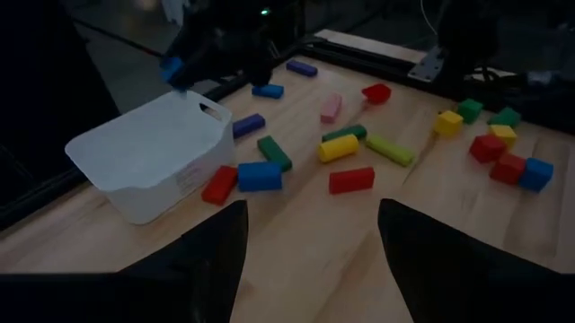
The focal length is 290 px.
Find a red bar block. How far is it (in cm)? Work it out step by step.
Location: (348, 180)
Edges: (329, 184), (373, 177)
Span in the image = √((373 - 329)² + (184 - 177)²) = 45 px
Physical span ≈ 6.4 cm
Distance from the camera = focal length × physical span / span in the image = 290 × 6.4 / 45 = 41.2 cm
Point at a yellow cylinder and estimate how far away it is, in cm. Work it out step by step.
Location: (340, 147)
Edges: (318, 154), (358, 141)
Span in the image = √((358 - 318)² + (154 - 141)²) = 42 px
Physical span ≈ 6.7 cm
Distance from the camera = focal length × physical span / span in the image = 290 × 6.7 / 42 = 46.3 cm
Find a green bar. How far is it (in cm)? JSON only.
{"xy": [268, 146], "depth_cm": 47.2}
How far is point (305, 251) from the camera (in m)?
0.355
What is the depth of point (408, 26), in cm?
298.2
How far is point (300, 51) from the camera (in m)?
0.742
